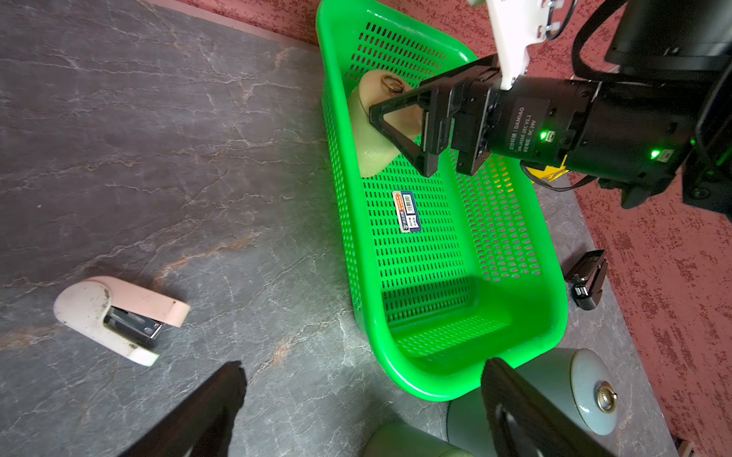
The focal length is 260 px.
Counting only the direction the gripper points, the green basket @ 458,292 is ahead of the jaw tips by 8.3 inches.
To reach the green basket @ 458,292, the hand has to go right.
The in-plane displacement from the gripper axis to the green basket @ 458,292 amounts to 5.1 inches to the right and 5.7 inches down.
